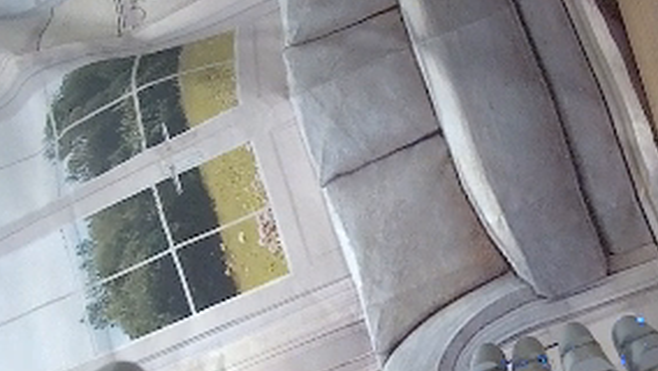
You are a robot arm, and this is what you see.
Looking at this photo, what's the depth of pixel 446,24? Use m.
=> The depth is 0.631 m.
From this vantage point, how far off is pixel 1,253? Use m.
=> 0.778 m, roughly.
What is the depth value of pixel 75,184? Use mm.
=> 759 mm from the camera.
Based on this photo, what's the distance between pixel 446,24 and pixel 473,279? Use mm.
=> Somewhere around 279 mm.
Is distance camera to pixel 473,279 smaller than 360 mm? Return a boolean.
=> False
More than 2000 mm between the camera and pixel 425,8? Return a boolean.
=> False
